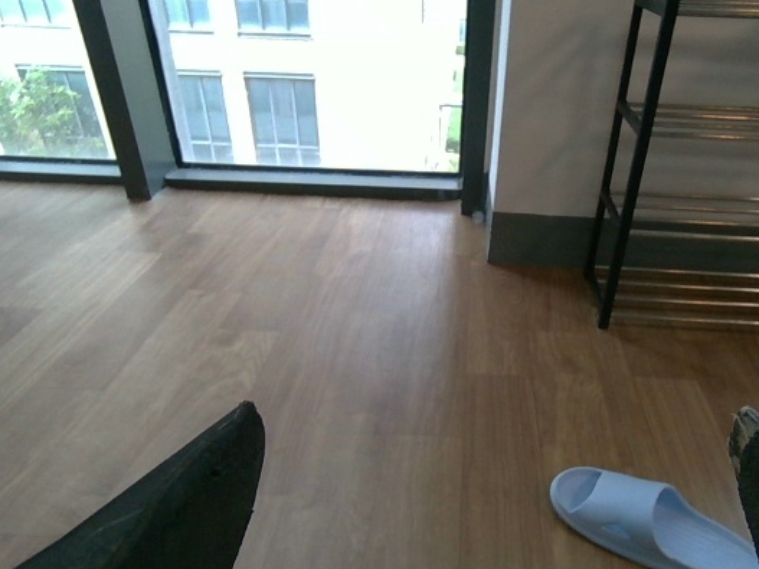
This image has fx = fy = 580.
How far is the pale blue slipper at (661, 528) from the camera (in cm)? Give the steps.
Physical size ≈ 9.1 cm
Edge pixels: (646, 564), (677, 492)
Size in the image = √((677 − 646)² + (564 − 492)²) = 78 px
Distance = focal length × physical size ÷ size in the image = 580 × 9.1 ÷ 78 = 67.7 cm
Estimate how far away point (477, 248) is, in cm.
126.3
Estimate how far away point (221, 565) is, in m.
0.086
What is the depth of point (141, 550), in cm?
6.6
